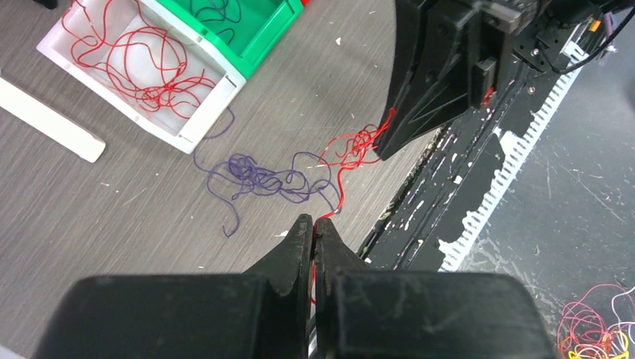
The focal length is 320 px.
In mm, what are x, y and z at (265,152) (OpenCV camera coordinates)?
(-71, -40, 445)

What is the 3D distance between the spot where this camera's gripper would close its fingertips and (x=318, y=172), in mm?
306

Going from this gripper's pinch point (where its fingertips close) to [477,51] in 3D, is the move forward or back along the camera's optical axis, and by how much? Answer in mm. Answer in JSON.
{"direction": "forward", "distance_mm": 53}

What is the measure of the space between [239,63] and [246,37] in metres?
0.07

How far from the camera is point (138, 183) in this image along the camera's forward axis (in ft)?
1.40

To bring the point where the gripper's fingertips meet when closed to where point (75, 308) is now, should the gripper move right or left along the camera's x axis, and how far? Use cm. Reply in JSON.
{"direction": "left", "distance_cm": 2.2}

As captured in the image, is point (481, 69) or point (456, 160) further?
point (456, 160)

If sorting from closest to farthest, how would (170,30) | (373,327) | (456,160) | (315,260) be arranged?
1. (373,327)
2. (315,260)
3. (170,30)
4. (456,160)

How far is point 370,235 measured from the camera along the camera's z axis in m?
0.47

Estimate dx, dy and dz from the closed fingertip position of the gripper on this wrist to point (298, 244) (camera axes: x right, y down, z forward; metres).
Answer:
(-0.004, 0.002, -0.046)

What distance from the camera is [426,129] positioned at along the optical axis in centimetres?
26.0

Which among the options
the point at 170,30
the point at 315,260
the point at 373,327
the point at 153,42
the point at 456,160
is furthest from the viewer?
the point at 456,160

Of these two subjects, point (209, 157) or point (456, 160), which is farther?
point (456, 160)

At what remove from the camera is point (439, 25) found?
0.604 ft

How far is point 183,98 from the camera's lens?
42.6cm

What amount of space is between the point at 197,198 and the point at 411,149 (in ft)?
1.01

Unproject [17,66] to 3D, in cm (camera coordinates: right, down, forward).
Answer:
(-38.1, -14.6, 40.8)

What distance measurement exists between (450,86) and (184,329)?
24.5 centimetres

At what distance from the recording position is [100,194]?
42.2 centimetres

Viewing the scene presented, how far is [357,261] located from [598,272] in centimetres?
60.6

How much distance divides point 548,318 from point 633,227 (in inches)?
7.89

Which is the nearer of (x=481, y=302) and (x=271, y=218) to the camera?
(x=481, y=302)

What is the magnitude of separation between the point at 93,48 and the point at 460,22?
40.1cm

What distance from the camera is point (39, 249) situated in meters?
0.41

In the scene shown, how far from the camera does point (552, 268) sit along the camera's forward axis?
1.617ft

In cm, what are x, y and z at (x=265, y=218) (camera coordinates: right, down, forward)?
(-7.1, 5.0, 44.7)

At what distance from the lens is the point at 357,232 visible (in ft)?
1.52
